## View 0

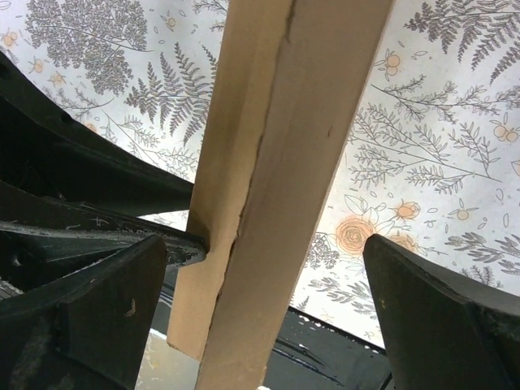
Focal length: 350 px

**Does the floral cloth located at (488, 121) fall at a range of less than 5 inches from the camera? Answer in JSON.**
{"answer": false}

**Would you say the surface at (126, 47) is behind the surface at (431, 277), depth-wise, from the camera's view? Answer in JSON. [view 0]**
{"answer": true}

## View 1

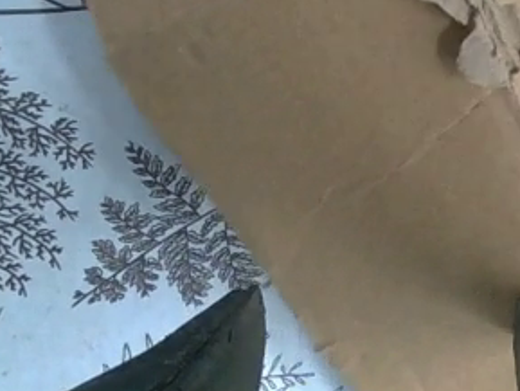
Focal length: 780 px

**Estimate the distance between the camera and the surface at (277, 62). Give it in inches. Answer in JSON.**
{"answer_in": 4.9}

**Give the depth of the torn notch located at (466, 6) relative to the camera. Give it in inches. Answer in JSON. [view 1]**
{"answer_in": 4.7}

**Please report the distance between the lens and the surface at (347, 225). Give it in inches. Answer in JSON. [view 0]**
{"answer_in": 13.6}

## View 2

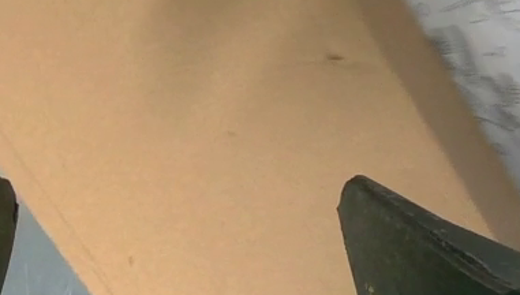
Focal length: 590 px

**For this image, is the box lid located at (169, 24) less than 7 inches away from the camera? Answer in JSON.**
{"answer": false}

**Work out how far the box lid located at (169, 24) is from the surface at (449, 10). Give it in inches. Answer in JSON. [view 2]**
{"answer_in": 4.4}

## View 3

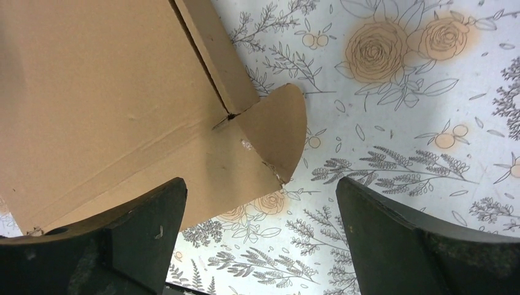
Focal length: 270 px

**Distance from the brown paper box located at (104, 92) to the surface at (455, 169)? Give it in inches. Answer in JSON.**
{"answer_in": 10.0}

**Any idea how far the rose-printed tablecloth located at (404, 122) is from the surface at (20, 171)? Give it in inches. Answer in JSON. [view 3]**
{"answer_in": 12.8}

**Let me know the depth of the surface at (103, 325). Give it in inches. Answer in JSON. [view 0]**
{"answer_in": 3.7}

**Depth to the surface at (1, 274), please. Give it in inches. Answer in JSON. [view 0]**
{"answer_in": 5.7}

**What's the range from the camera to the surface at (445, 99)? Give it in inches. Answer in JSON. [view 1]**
{"answer_in": 5.0}

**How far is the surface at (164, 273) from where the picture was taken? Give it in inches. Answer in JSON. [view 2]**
{"answer_in": 10.7}

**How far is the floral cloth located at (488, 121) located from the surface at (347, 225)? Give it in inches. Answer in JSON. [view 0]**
{"answer_in": 5.9}

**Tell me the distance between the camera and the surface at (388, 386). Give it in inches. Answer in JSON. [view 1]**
{"answer_in": 6.0}

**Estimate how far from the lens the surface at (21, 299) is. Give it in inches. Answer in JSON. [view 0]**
{"answer_in": 3.3}

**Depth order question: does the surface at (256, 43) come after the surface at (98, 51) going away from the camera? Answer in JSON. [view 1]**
{"answer": false}

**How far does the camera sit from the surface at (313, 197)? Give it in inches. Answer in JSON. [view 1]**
{"answer_in": 5.4}

